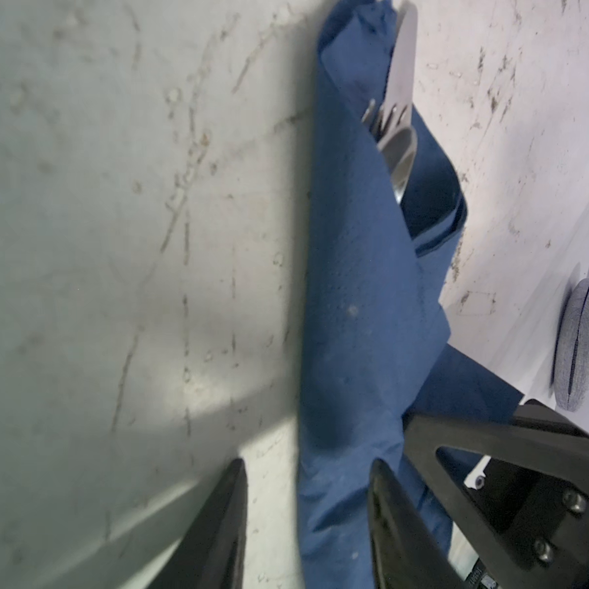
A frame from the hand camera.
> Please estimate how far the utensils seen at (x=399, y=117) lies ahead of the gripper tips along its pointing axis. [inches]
Measured along the approach axis, the fingertips are short of the utensils seen at (x=399, y=117) by 1.8 in.
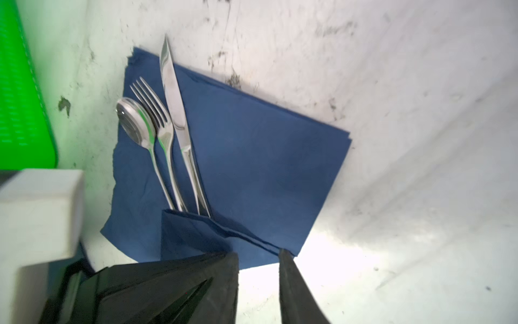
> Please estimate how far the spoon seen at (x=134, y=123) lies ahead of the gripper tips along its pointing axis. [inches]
Measured along the approach axis, the fingertips are short of the spoon seen at (x=134, y=123) by 3.8 in.
